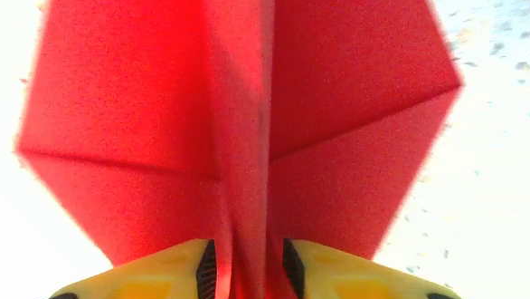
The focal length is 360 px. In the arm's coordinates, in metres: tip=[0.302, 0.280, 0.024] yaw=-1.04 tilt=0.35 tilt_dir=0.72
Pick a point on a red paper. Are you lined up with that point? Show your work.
Red paper: at (200, 76)
Going straight down, the gripper lands at: (251, 245)
Error right in the picture ≈ -0.014 m
Error up in the picture ≈ 0.048 m
Picture right, in the arm's axes = (cos(yaw), sin(yaw)) = (cos(-1.04), sin(-1.04)) = (0.506, -0.862)
Picture up, in the arm's axes = (-sin(yaw), cos(yaw)) = (0.862, 0.506)
Move = error right × picture right + error up × picture up = -0.014 × (0.506, -0.862) + 0.048 × (0.862, 0.506) = (0.034, 0.036) m
New position = tip + move = (0.302, 0.280) + (0.034, 0.036) = (0.336, 0.316) m
Length of the move = √(0.034² + 0.036²) = 0.050 m
Lined up (within 0.02 m)? 0.050 ≥ 0.02, so no
